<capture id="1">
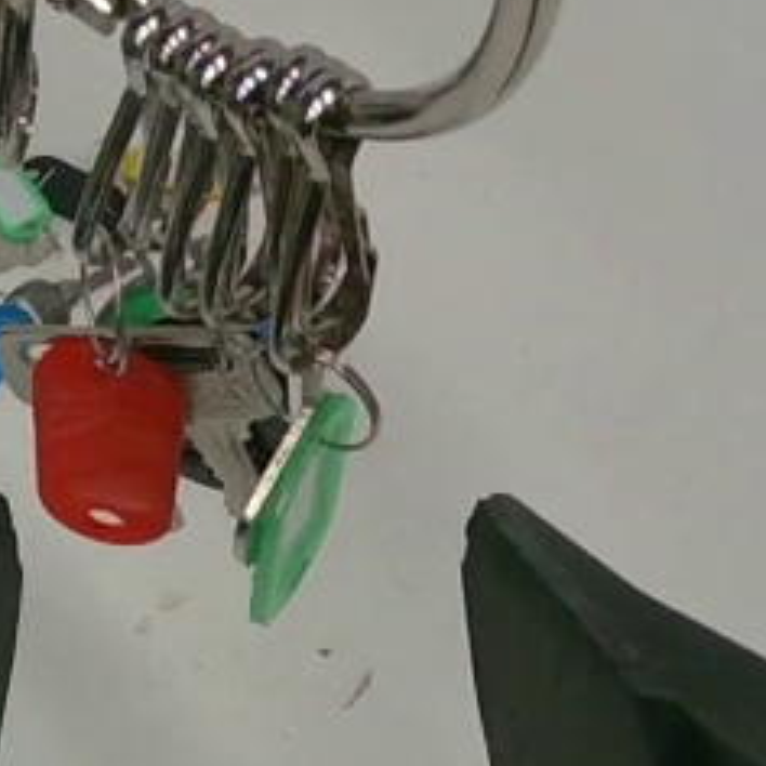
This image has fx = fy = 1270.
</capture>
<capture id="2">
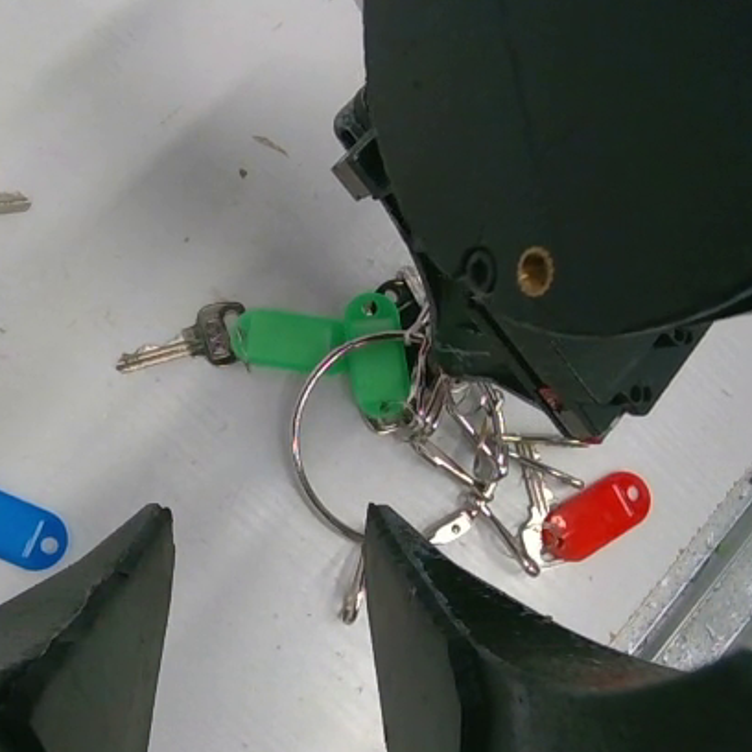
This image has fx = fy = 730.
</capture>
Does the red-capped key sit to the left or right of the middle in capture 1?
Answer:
left
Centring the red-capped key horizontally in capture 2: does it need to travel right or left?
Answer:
left
